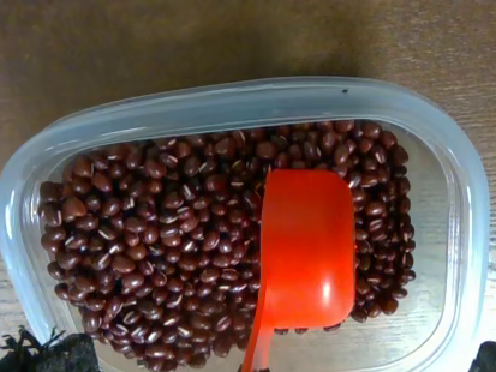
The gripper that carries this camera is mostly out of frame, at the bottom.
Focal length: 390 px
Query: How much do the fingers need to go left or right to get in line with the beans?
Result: 2.1 inches to the left, roughly.
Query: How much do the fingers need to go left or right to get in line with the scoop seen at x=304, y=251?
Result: 0.2 inches to the right, roughly.
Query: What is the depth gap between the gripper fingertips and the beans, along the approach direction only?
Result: 2.1 inches.
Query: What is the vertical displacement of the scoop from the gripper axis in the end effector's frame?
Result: About 0.4 inches up.
